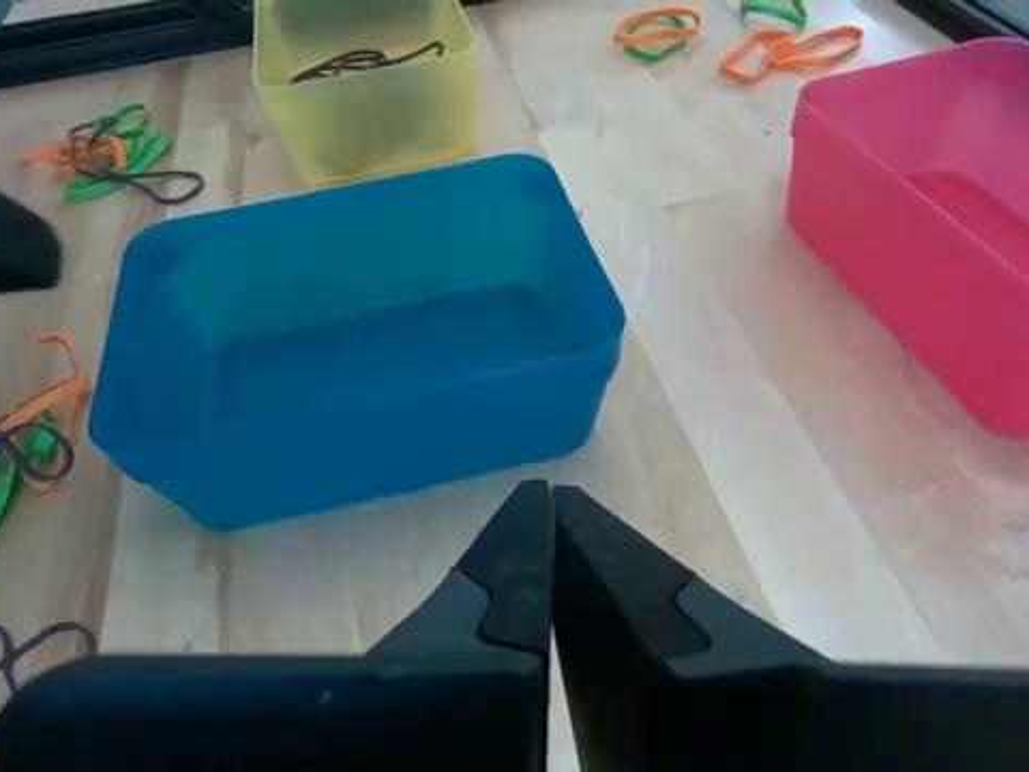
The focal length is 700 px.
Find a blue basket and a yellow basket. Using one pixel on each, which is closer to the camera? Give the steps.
Blue basket: at (365, 339), depth ≈ 33.8 cm
Yellow basket: at (374, 121), depth ≈ 40.1 cm
Depths: 33.8 < 40.1
Closer: blue basket
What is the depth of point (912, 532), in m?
0.254
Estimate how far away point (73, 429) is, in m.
0.316
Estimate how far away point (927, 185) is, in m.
0.379
